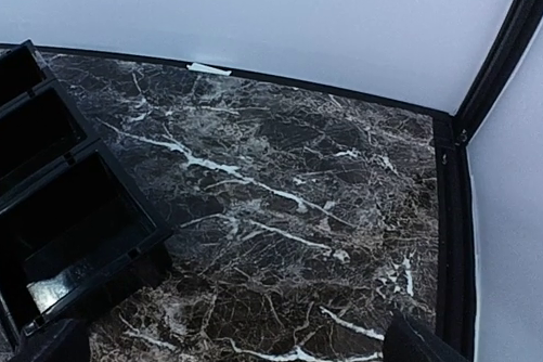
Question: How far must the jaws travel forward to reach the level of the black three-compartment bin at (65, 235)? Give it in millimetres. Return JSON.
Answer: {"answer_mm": 218}

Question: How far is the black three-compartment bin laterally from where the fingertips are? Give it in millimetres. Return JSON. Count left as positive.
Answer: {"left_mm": 176}

